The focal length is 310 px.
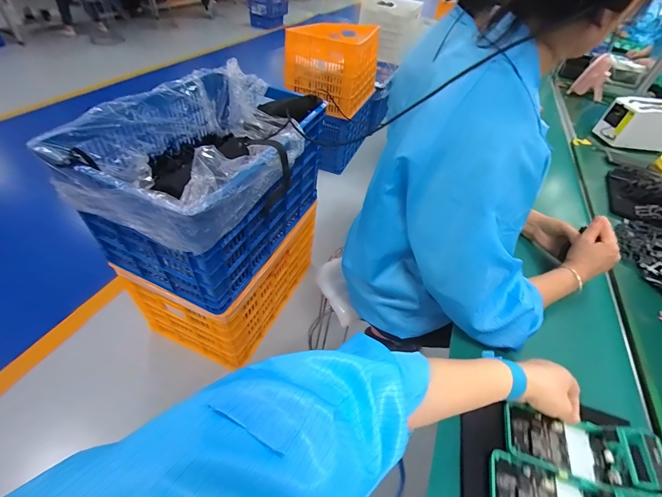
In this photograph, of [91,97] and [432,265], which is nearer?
[432,265]

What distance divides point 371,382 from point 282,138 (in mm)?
696

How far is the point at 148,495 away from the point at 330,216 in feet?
7.11

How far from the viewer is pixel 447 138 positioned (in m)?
0.43

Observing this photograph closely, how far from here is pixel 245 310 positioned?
1.01 metres

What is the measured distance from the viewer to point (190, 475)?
0.15 metres

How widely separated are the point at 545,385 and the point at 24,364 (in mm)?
1417

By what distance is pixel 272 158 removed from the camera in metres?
0.76

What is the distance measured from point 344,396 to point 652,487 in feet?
1.29

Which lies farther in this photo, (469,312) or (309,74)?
(309,74)

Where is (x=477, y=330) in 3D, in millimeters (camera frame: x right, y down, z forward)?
(234, 132, 494)

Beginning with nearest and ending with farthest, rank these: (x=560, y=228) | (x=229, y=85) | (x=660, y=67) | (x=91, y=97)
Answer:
(x=560, y=228) < (x=229, y=85) < (x=660, y=67) < (x=91, y=97)

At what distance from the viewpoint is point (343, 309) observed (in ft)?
3.08

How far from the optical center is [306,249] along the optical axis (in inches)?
54.29

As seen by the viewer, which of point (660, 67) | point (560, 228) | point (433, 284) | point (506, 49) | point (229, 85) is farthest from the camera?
point (660, 67)

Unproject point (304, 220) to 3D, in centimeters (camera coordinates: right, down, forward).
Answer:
(-10.4, -11.3, 122.2)

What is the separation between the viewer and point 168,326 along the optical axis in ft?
3.67

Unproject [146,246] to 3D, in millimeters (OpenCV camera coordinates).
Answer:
(-467, -6, 777)

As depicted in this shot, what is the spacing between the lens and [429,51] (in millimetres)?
1069

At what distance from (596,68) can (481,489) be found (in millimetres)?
1836

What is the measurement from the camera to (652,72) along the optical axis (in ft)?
4.91

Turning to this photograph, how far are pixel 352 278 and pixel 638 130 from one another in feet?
4.20

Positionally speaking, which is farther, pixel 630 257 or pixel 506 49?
pixel 630 257
